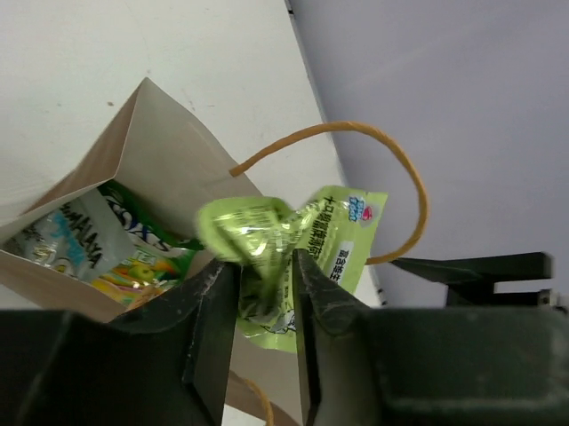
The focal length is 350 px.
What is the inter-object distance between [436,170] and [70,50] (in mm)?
584

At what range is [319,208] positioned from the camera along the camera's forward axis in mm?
161

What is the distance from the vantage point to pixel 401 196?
27.13 inches

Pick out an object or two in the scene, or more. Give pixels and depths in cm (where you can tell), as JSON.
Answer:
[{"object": "lime green packet", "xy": [331, 232], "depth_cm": 16.2}, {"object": "paper bag", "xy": [164, 155]}]

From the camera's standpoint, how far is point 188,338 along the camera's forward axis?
69 millimetres

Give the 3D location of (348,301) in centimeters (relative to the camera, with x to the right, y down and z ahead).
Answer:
(1.8, 2.1, 8.8)

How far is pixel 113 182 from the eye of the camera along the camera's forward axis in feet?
0.98

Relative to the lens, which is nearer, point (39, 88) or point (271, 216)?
point (271, 216)

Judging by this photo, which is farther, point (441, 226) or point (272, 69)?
point (441, 226)

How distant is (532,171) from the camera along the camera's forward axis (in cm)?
52.8

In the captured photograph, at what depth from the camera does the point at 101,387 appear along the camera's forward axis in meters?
0.04

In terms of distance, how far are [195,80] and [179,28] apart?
7.7 centimetres

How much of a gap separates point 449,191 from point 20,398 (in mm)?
680

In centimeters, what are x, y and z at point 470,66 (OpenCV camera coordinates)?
(30.2, -23.5, 54.0)

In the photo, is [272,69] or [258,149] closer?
[258,149]

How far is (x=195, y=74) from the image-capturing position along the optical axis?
0.51m

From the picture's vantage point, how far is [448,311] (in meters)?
0.04

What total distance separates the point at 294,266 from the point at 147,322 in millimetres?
62
